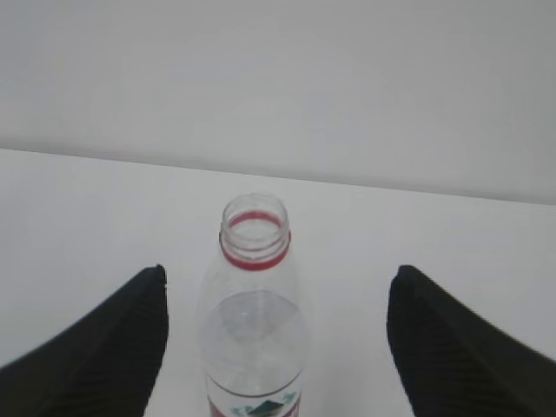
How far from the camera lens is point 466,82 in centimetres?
44.5

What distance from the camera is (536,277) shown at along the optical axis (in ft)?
1.471

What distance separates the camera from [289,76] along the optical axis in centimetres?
46.6

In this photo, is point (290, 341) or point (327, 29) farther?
point (327, 29)

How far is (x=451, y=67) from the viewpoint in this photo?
436 mm

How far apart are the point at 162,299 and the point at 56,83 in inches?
19.45

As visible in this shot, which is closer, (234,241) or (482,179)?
(234,241)

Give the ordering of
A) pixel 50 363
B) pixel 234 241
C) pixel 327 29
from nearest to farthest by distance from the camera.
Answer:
1. pixel 50 363
2. pixel 234 241
3. pixel 327 29

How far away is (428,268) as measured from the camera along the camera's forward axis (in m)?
0.454

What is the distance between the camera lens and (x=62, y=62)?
492 millimetres

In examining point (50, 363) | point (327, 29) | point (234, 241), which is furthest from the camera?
point (327, 29)

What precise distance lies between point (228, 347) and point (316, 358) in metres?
0.185

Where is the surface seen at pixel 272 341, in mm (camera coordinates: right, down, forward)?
(-4, 76, 218)

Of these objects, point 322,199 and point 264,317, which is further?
point 322,199

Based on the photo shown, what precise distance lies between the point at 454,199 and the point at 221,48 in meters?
0.330

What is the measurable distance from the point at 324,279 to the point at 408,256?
9.9 centimetres

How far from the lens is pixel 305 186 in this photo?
0.539m

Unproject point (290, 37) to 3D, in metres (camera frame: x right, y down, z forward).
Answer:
(0.011, -0.158, 0.435)

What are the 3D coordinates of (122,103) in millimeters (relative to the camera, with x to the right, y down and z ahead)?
(-192, -109, 523)

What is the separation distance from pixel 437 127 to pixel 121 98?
37.5cm

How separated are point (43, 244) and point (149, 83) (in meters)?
0.213

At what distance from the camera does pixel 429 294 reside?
0.316ft

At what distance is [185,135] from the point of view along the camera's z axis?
54.7 centimetres
